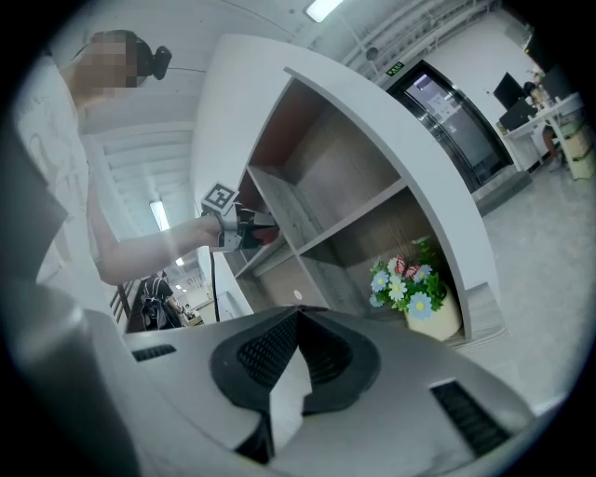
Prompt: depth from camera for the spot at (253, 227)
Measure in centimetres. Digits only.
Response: 32.6

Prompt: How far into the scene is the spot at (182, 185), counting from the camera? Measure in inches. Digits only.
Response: 76.6

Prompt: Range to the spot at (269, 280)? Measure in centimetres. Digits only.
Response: 76.5

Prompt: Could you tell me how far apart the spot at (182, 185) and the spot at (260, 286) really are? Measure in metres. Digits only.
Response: 2.352

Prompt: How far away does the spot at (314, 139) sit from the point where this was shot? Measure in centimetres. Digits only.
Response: 34.7

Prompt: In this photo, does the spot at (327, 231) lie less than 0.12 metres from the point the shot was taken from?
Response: Nope

